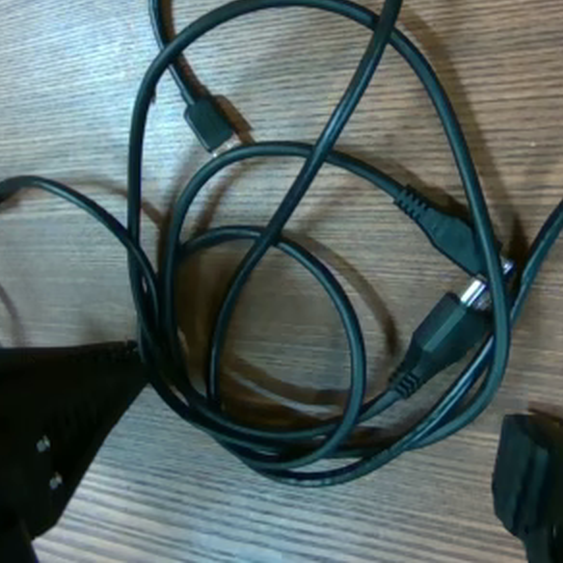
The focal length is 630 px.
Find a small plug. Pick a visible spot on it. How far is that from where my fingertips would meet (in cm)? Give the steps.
Where the fingertips would meet: at (243, 444), depth ~ 9.5 cm
Small plug: at (209, 122), depth ~ 25.6 cm
Ahead = object depth - fingertip depth = 25.6 - 9.5 = 16.1 cm
Right of the fingertips ~ -1.4 cm
Down from the fingertips ~ -7.3 cm
Distance = sqrt(ahead**2 + right**2 + down**2) = sqrt(16.1**2 + (-1.4)**2 + (-7.3)**2) = 17.7 cm
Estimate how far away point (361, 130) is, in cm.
23.4
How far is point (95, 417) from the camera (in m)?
0.257
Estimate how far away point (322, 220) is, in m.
0.244
